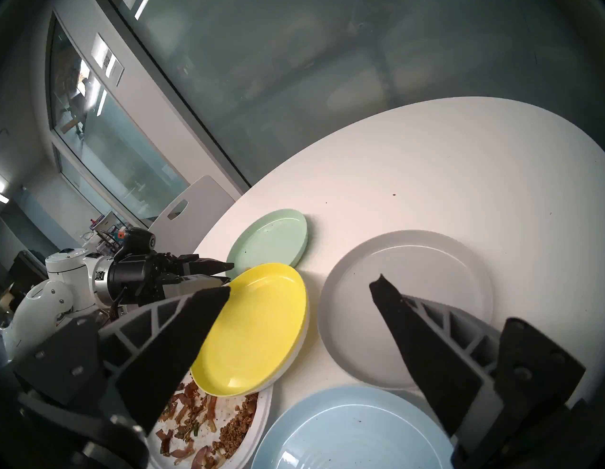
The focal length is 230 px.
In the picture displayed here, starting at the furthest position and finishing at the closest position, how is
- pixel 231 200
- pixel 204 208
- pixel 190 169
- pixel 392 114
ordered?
1. pixel 190 169
2. pixel 231 200
3. pixel 204 208
4. pixel 392 114

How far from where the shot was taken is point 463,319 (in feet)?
0.225

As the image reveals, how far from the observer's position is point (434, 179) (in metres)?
0.356

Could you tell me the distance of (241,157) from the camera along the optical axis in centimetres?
124.3

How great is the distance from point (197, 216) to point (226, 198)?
175 millimetres

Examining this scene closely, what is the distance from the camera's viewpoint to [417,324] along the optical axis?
0.078 metres

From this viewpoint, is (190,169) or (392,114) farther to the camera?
(190,169)

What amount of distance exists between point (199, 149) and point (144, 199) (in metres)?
2.274

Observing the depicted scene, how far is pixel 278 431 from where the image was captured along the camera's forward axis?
20.2 cm

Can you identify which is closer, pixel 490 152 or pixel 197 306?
pixel 197 306

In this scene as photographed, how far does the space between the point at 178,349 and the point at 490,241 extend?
30.7 cm

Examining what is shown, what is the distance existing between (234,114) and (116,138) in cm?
178.6

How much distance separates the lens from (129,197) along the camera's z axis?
3.091m

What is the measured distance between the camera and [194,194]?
3.562 feet

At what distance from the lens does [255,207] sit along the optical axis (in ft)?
2.090

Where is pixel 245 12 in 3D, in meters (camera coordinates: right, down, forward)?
(-0.197, -0.768, 0.660)

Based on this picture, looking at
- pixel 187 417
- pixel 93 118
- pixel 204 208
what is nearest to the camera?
pixel 187 417

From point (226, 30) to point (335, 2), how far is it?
42.8 cm

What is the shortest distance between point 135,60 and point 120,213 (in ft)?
11.474

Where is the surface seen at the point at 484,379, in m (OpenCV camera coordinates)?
(0.047, 0.038, 0.050)

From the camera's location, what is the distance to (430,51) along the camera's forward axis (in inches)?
21.60

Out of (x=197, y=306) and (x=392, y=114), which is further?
(x=392, y=114)

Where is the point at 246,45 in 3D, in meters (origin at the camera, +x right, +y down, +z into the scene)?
(-0.206, -0.703, 0.759)
